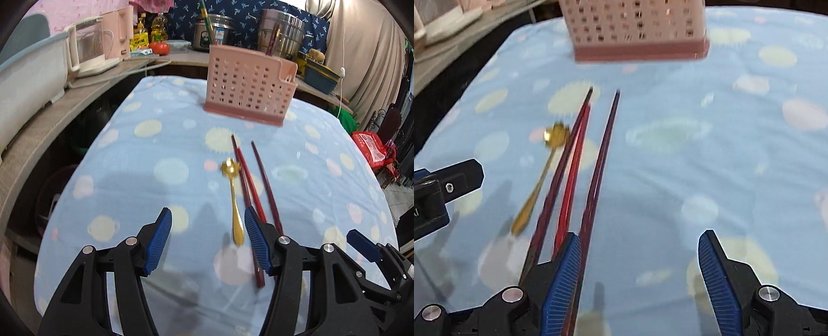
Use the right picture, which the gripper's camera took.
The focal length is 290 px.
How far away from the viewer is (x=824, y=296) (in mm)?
123

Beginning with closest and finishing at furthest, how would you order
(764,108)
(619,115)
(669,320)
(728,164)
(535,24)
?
(669,320) < (728,164) < (764,108) < (619,115) < (535,24)

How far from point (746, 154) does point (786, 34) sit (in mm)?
276

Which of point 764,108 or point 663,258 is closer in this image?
point 663,258

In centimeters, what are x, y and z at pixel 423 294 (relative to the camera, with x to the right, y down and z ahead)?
(-16.6, 10.4, 18.0)

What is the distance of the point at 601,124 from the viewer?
272mm

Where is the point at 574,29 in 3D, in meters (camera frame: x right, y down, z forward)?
(-0.066, -0.188, 0.359)

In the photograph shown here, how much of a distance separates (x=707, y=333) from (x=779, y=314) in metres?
0.084

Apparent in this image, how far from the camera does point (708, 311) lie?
0.139 meters

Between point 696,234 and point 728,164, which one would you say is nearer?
point 696,234

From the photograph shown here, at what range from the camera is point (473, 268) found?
19.0 centimetres

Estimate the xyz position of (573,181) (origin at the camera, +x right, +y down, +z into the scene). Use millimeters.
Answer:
(-38, 11, 229)

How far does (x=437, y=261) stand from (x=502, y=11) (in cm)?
59.5

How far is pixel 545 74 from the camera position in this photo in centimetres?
38.3

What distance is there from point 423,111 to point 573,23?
54.2 centimetres

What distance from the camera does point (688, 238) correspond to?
17.4cm

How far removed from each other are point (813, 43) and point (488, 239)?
463 mm

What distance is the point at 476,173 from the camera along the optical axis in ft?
0.535

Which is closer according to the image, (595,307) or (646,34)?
(595,307)

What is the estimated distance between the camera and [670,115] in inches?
10.22

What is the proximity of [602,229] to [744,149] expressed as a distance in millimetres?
125

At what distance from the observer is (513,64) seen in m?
0.448

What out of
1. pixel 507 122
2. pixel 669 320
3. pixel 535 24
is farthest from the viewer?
pixel 535 24
